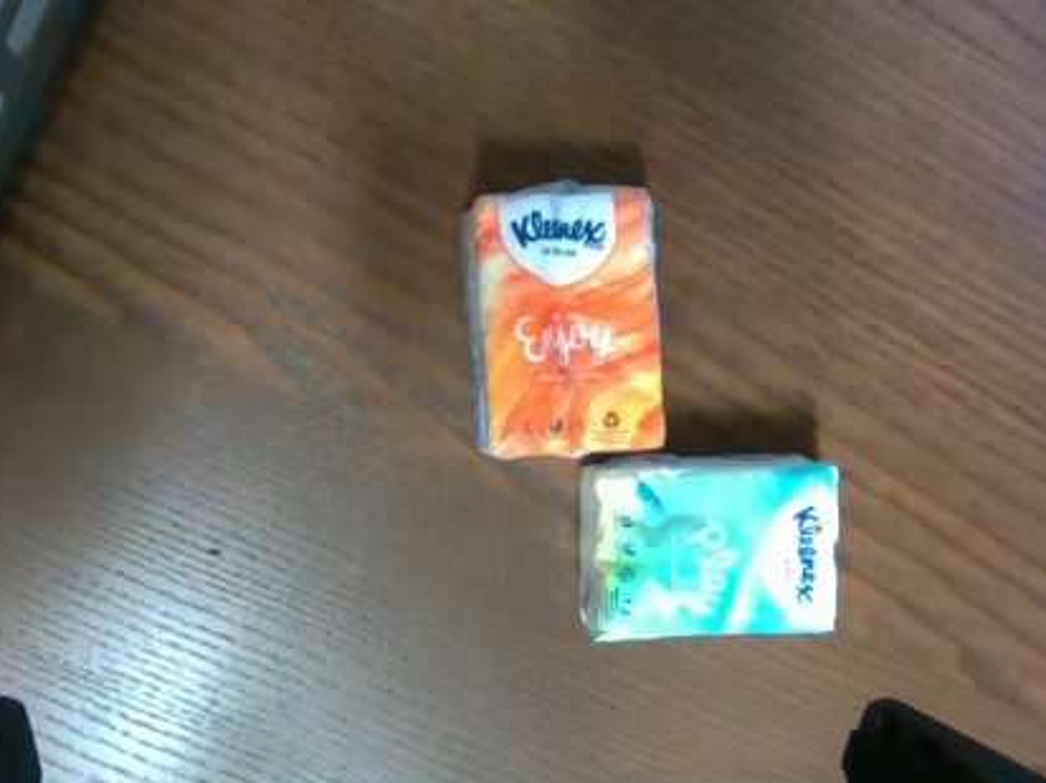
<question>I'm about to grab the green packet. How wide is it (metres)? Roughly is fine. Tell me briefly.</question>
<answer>Approximately 0.05 m.</answer>
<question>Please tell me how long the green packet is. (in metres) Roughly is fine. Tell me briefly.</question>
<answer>0.07 m, roughly.</answer>
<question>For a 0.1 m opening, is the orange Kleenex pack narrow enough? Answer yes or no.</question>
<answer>yes</answer>
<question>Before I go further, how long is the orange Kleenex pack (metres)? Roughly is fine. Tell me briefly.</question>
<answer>Maybe 0.08 m.</answer>
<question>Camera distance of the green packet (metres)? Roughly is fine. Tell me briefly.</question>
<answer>It's roughly 0.24 m from the lens.</answer>
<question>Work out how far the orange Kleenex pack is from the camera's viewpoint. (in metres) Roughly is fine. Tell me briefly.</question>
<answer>Roughly 0.23 m.</answer>
